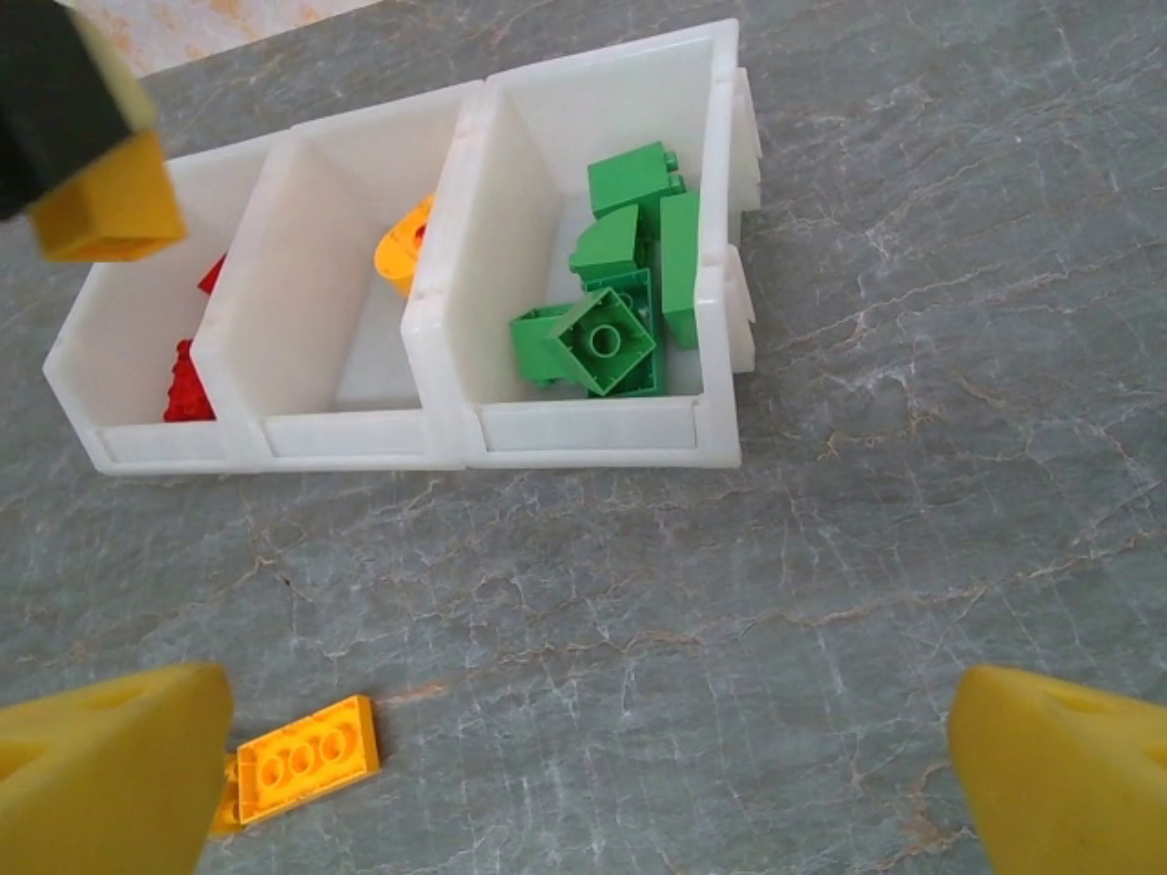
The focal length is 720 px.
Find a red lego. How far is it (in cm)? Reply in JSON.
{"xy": [188, 405], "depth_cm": 40.6}
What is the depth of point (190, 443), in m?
0.365
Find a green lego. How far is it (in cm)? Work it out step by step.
Position in the image: (679, 210)
Edge pixels: (680, 195), (680, 345)
Size in the image = 345 - 195 = 150 px
Physical size ≈ 6.8 cm
Distance from the camera = focal length * physical size / size in the image = 720 * 6.8 / 150 = 32.6 cm
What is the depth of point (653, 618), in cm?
28.2
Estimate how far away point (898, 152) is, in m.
0.333
